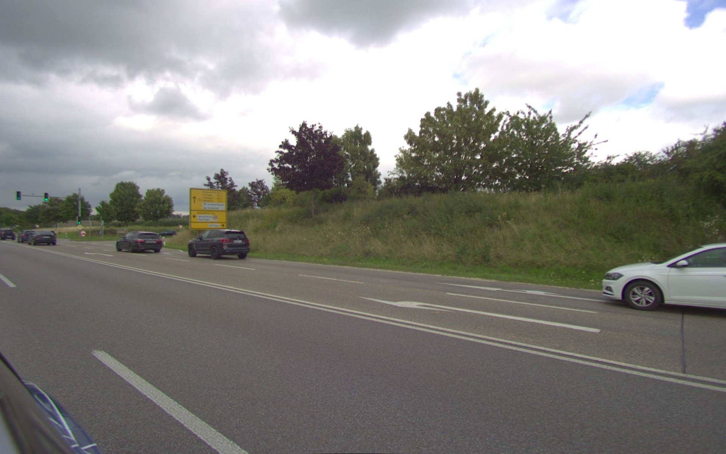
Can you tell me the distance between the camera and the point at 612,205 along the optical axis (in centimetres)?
1634

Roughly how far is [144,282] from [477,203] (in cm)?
1657

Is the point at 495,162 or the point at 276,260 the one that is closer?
the point at 276,260

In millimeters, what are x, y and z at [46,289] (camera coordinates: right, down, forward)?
(-7872, 1569, 9551)

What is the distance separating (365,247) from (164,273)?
11.2 meters

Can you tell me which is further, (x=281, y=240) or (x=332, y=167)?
(x=332, y=167)

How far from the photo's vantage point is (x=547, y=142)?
76.4 ft

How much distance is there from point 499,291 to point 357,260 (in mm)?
11467

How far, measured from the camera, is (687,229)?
13.6m

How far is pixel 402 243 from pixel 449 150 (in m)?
10.1

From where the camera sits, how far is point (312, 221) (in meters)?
29.9

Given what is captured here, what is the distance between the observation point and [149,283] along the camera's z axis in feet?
36.2

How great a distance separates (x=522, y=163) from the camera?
26627 millimetres

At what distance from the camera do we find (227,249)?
20.1m

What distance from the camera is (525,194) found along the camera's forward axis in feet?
71.6

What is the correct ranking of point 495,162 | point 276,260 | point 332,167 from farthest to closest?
point 332,167, point 495,162, point 276,260

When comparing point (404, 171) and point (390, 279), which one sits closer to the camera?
point (390, 279)

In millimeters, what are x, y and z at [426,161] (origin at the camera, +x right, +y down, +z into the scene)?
(5348, -4773, 29023)

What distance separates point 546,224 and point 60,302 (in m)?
17.8

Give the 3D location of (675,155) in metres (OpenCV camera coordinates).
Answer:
(16.13, -3.47, 19.13)

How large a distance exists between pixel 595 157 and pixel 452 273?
48.7 ft

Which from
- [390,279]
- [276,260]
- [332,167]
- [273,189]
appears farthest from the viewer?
[273,189]

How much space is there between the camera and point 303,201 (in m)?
41.4
